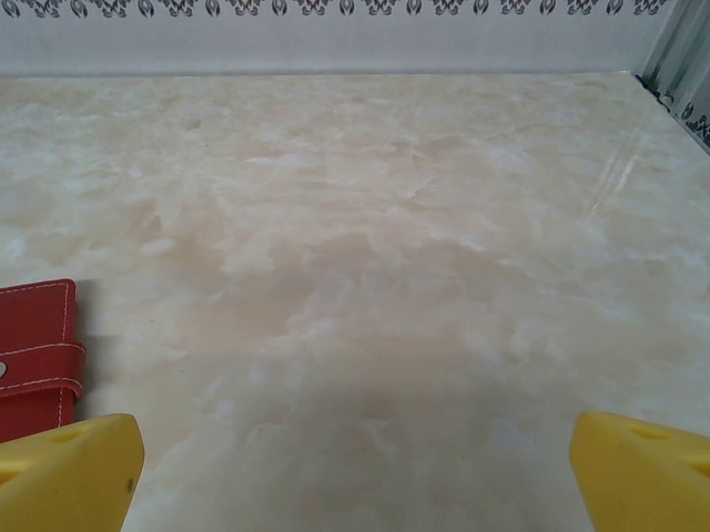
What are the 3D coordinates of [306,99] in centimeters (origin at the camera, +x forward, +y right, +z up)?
(35.7, -4.0, 14.1)

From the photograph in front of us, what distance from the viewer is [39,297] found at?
20.1 cm

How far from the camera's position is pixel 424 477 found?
162 mm

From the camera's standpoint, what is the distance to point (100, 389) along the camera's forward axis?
186mm

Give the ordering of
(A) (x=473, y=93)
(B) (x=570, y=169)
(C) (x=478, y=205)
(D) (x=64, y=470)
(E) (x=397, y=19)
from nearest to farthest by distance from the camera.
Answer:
(D) (x=64, y=470) → (C) (x=478, y=205) → (B) (x=570, y=169) → (A) (x=473, y=93) → (E) (x=397, y=19)

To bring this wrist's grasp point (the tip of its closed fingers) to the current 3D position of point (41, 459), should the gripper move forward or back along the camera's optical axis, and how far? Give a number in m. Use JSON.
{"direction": "back", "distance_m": 0.022}

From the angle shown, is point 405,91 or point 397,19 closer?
point 405,91

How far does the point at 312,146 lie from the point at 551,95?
8.29 inches

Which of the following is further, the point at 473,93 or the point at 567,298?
the point at 473,93

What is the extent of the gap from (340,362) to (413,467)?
53 millimetres

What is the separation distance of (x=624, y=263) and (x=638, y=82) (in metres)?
0.24

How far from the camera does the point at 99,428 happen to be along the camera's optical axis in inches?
3.24

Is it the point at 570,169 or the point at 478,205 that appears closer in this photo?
the point at 478,205

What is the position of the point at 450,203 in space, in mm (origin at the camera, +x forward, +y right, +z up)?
(268, 59, 41)

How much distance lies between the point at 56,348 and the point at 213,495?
3.61 inches

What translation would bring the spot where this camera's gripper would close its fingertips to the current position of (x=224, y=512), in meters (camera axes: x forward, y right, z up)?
(0.061, -0.047, -0.051)

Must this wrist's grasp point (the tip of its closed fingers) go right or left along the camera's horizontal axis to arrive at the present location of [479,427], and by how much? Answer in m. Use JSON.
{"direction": "right", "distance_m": 0.050}

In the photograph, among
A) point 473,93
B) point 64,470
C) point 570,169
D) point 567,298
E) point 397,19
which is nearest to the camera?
point 64,470

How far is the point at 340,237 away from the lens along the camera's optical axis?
24.8 centimetres

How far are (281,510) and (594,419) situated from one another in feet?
0.38

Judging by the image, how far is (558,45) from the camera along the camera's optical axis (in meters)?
0.40

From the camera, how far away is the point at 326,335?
0.20m

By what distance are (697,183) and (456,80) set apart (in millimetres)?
200

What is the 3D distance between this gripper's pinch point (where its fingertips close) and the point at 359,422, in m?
0.09

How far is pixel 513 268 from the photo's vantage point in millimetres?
232

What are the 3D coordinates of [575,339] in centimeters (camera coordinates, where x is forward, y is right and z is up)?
(20.2, 10.3, -3.2)

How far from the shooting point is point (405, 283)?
0.740 feet
